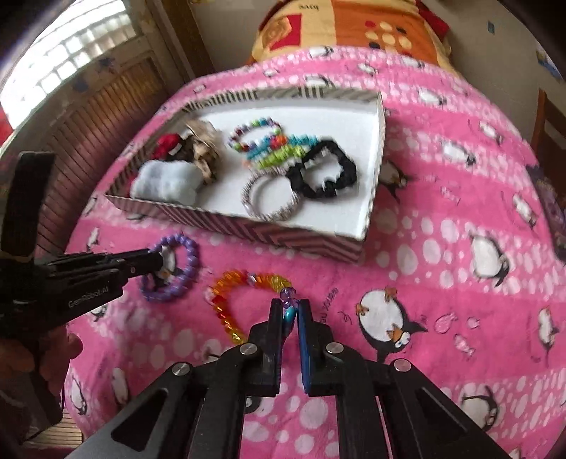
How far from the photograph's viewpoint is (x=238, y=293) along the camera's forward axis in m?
0.15

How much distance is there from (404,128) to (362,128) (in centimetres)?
5.9

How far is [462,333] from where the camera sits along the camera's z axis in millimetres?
107

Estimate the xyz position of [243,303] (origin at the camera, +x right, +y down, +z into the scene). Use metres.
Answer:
(-0.030, 0.038, 0.151)

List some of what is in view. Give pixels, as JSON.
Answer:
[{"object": "orange pillow", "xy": [353, 25]}, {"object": "bracelet", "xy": [222, 300]}]

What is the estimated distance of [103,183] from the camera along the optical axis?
0.990 feet

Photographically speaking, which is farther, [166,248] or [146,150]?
[146,150]

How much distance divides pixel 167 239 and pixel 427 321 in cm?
23.0

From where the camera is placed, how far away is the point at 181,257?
0.596 ft

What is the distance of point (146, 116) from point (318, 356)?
2.493 ft

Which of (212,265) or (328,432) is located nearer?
(328,432)

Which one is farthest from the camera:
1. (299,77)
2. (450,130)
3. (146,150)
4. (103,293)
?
(299,77)

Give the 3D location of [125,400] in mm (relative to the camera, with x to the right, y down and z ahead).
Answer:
(-145, 137, 122)

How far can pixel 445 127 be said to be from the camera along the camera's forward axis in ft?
0.66

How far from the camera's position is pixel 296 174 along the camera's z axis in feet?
0.58

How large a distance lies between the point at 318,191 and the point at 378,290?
0.09 metres

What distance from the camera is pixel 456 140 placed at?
7.40 inches

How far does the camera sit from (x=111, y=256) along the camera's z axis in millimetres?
147
